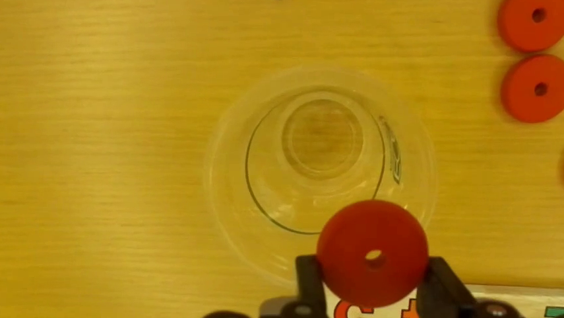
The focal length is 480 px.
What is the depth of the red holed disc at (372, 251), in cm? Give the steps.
Physical span ≈ 3.6 cm
Edges: (358, 202), (388, 304)
Apparent span = √((388 − 358)² + (304 − 202)²) = 106 px
Distance = focal length × physical span / apparent span = 480 × 3.6 / 106 = 16.3 cm
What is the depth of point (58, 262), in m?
0.340
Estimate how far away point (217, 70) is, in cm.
28.7
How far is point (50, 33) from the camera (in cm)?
28.7
